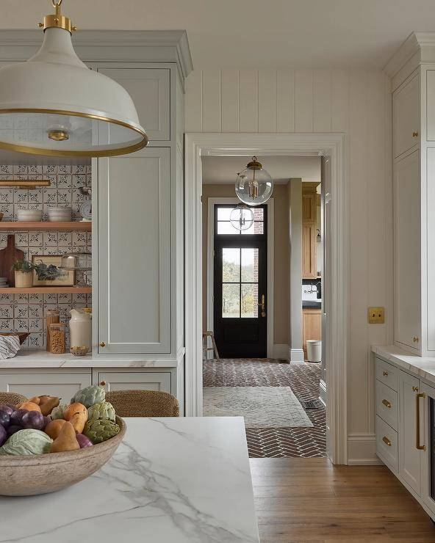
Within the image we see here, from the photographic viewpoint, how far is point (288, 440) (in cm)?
430

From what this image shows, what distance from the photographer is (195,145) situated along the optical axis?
146 inches

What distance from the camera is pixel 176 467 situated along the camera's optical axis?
60.4 inches

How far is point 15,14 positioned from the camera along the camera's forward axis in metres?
2.91

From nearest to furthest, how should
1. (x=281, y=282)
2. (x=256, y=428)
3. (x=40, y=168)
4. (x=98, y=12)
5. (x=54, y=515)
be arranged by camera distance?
(x=54, y=515) < (x=98, y=12) < (x=40, y=168) < (x=256, y=428) < (x=281, y=282)

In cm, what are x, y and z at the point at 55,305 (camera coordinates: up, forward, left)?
(-24, 370, 113)

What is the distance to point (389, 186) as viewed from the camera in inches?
147

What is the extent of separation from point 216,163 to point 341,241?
3660 millimetres

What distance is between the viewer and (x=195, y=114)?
371 cm

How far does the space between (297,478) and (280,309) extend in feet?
17.2

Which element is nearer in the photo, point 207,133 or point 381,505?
point 381,505

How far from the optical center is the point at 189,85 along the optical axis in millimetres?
3701

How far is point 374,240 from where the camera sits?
3.73 m

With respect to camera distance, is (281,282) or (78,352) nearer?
(78,352)

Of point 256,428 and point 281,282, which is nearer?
point 256,428

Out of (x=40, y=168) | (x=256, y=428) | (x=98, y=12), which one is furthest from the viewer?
(x=256, y=428)

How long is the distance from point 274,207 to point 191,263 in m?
5.25

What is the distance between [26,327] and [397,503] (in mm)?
2637

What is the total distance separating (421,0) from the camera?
2812mm

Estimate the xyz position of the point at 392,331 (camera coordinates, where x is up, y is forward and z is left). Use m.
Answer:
(-0.42, 3.71, -1.23)

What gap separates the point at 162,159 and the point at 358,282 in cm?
161

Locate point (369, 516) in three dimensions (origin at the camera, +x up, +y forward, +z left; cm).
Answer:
(-137, 295, -85)

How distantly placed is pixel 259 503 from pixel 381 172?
2.34 meters
